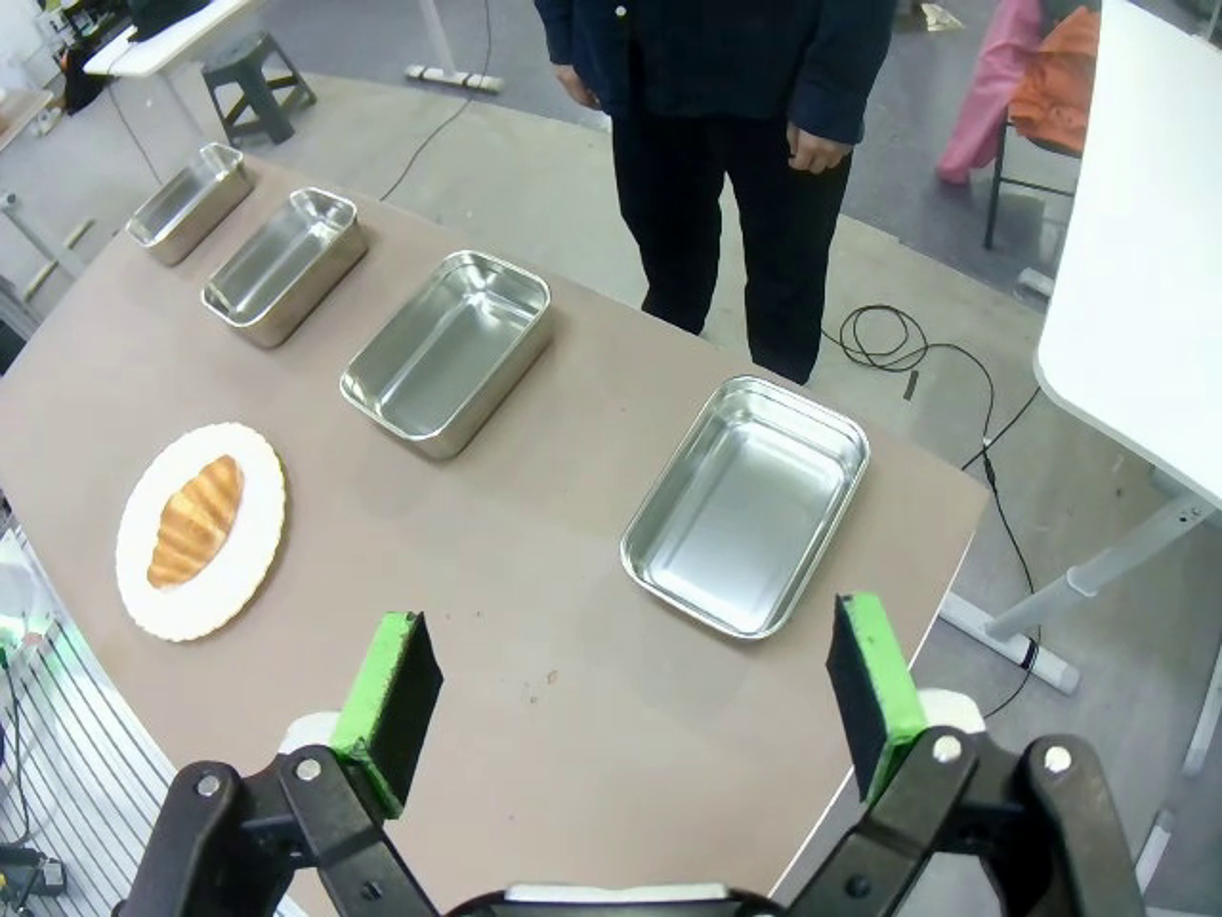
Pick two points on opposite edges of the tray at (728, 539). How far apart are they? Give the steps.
Physical size ≈ 13.2 cm
Edge pixels: (668, 466), (826, 547)
Size in pixels = √((826 − 668)² + (547 − 466)²) = 178 px
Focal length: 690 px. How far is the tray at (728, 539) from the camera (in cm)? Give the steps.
Distance from the camera = focal length × physical size ÷ size in pixels = 690 × 13.2 ÷ 178 = 51.2 cm
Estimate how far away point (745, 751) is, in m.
0.454
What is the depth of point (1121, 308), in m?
0.579
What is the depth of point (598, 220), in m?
1.931
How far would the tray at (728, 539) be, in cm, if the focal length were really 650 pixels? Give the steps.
Distance from the camera = focal length × physical size ÷ size in pixels = 650 × 13.2 ÷ 178 = 48.2 cm
